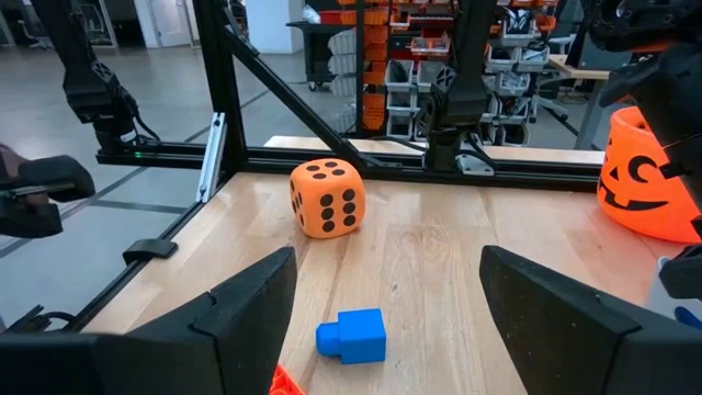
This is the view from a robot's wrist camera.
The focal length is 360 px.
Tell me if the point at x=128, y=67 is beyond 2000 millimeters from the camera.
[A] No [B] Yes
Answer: B
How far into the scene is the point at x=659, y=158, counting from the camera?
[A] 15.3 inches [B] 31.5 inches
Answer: A
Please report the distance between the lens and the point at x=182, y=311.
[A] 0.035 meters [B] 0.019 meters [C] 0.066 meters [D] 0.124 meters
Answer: C
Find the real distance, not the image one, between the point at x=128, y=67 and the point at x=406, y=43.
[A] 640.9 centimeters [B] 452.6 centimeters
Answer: B
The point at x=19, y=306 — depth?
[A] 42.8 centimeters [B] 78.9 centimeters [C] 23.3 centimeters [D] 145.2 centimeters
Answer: D
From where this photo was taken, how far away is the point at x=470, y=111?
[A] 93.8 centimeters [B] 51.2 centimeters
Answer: B
